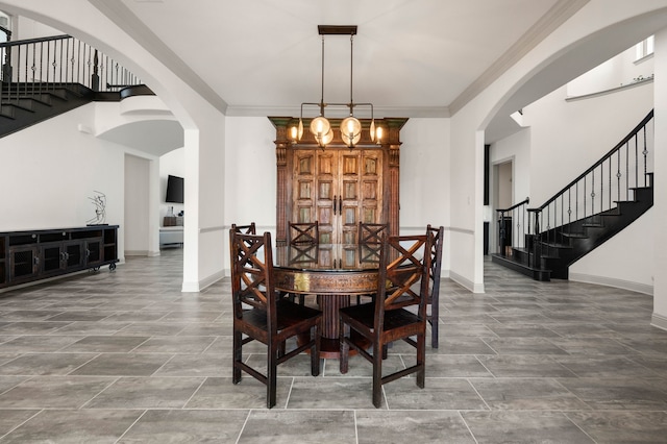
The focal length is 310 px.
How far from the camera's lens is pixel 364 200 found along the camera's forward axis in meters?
4.89

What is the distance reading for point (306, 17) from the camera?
279 centimetres

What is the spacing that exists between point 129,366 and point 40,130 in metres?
4.69

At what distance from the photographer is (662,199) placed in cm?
294

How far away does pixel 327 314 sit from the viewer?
246 centimetres

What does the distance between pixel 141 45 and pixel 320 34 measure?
178cm

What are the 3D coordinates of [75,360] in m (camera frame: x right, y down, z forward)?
(-1.87, 1.00, 2.28)

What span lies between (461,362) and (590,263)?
166 inches

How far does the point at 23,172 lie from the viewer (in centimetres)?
459

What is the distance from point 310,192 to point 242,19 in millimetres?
2518

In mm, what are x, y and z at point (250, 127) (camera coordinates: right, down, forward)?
(-1399, -1593, 5301)

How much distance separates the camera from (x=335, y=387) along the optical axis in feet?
6.38

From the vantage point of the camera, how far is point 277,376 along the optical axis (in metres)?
2.07

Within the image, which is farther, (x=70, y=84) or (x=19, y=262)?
(x=70, y=84)

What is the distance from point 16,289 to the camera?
4336 mm

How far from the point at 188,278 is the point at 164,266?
2536mm

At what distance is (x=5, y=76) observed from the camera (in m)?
4.85

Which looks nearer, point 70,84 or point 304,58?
point 304,58

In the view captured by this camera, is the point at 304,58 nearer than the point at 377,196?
Yes

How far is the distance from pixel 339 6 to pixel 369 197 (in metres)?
2.72

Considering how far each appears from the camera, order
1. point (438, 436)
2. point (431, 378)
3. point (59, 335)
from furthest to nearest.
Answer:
point (59, 335)
point (431, 378)
point (438, 436)

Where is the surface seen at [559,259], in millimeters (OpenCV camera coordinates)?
(3735, 612, 5195)

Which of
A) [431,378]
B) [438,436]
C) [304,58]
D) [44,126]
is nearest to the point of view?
[438,436]
